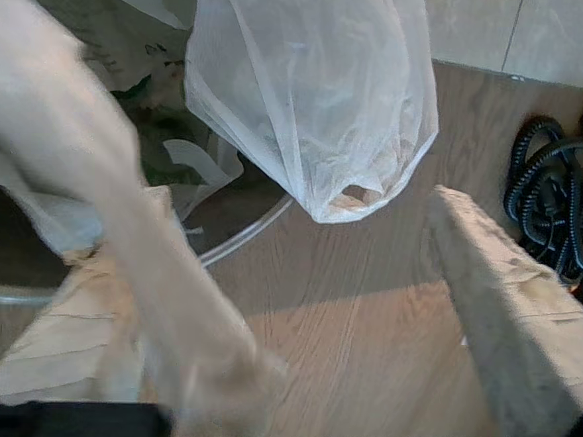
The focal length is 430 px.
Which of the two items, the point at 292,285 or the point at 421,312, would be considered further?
the point at 421,312

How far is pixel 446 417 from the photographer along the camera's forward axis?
0.948 meters

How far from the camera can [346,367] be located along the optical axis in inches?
27.18

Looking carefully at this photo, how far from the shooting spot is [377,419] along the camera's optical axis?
80.0 centimetres

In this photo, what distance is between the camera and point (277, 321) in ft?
1.897

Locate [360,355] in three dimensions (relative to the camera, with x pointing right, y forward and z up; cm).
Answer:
(11.0, 69.6, -22.2)

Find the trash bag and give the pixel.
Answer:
(59, 184)

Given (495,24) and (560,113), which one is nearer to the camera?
(495,24)

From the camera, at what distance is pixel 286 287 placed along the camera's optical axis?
565 mm

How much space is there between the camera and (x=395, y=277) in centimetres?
66.3

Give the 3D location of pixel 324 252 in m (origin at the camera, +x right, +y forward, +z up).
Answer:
(0.043, 0.575, -0.046)

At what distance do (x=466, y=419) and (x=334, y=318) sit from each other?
0.598 metres

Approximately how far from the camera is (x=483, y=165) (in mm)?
662

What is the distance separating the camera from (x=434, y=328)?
2.537ft

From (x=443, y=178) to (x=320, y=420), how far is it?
436 millimetres

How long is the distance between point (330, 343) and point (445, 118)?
0.361m

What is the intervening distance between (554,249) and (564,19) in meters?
0.359
